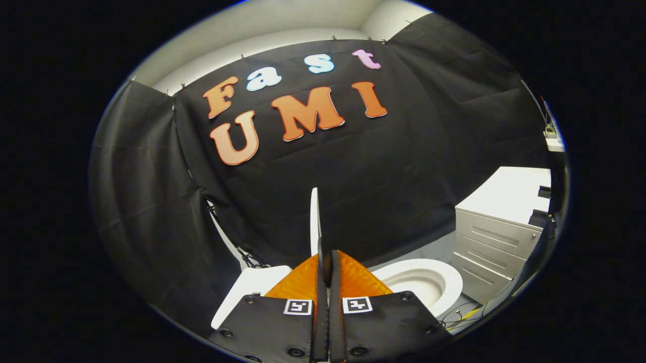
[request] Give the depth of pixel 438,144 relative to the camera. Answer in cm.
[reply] Pixel 438,144 sits about 101.5 cm away.
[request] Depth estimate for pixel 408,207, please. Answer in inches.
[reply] It's about 43.1 in away.
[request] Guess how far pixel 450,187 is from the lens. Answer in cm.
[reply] It's roughly 108.9 cm from the lens.
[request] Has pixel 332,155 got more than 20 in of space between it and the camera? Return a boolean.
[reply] true
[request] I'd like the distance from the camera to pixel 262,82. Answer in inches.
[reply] Its depth is about 32.6 in.
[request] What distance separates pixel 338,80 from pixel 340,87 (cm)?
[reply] Best guess: 7.8 cm.
